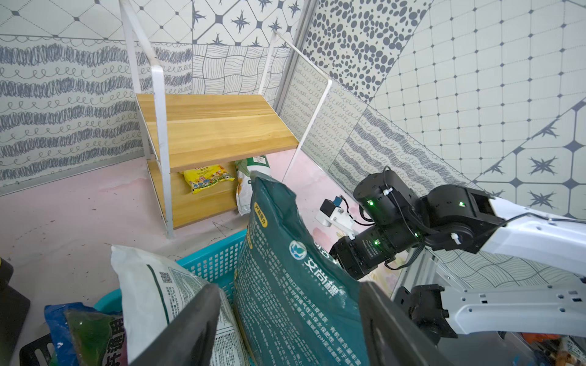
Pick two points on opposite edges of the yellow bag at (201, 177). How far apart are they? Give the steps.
Actual size ≈ 9.6 cm
Edge pixels: (187, 183), (225, 169)
Apparent size = √((225 - 187)² + (183 - 169)²) = 40 px
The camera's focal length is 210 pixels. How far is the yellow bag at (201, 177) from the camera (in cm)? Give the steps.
Distance = focal length × actual size / apparent size = 210 × 9.6 / 40 = 50.4 cm
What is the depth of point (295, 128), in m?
0.936
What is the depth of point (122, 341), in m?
0.207
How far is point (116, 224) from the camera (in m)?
0.436
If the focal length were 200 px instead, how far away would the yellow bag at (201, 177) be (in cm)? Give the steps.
Distance = focal length × actual size / apparent size = 200 × 9.6 / 40 = 48.0 cm
